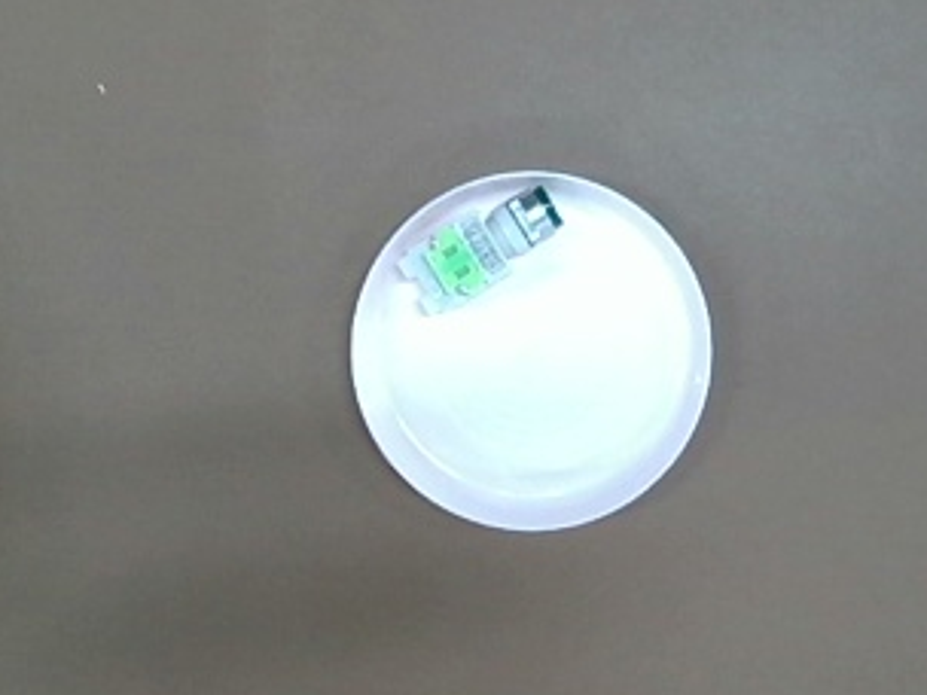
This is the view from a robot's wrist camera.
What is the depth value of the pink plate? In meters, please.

0.618

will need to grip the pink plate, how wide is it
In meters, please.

0.186

